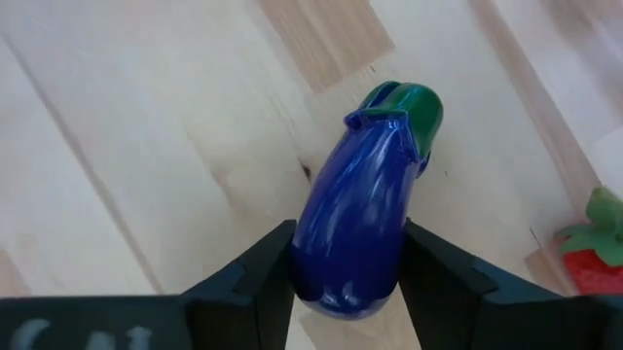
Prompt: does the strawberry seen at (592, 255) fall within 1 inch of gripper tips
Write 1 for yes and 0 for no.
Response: 0

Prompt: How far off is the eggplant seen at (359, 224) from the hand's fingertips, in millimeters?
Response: 31

